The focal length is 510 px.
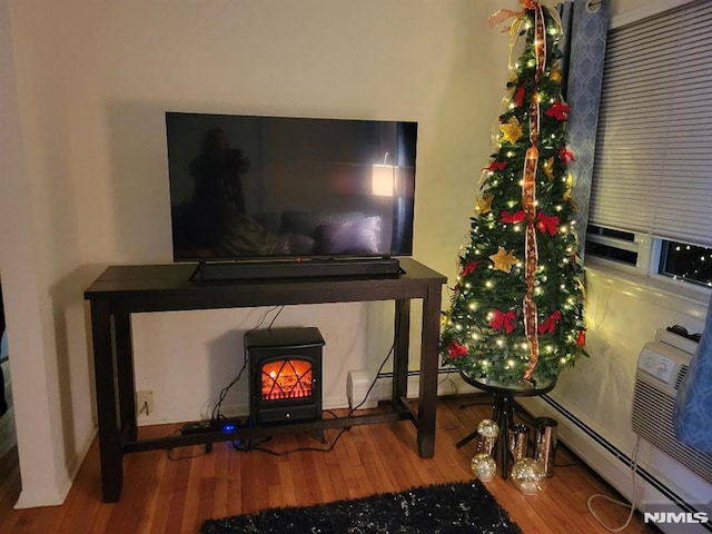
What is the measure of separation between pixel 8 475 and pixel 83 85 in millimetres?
1793

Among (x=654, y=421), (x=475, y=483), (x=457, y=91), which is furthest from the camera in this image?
(x=457, y=91)

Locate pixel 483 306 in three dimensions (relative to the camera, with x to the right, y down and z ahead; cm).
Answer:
(57, 18, 226)

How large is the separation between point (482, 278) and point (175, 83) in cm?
171

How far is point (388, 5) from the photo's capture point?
2600 mm

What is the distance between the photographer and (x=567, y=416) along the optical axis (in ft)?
8.48

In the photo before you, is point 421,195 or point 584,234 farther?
point 421,195

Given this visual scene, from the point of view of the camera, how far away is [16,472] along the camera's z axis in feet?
7.48

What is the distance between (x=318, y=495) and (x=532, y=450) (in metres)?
1.08

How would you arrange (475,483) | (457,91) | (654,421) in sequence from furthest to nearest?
(457,91) > (475,483) > (654,421)

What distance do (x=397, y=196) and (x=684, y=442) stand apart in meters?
1.44

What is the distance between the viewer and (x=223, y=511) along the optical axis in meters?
2.07

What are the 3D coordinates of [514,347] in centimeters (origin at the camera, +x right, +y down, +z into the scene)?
(70, 36, 224)

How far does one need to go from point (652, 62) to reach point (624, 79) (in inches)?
6.2

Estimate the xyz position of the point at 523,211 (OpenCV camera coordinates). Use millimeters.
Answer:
(712, -234, 2164)

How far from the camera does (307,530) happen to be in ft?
6.41

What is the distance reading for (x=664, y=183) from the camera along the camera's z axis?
204 centimetres

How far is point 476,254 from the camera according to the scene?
2.30m

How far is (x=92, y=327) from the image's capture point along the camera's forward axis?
1.97m

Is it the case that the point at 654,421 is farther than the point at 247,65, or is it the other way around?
the point at 247,65

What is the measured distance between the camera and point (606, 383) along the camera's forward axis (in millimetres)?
2332

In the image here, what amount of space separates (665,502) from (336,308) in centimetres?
171
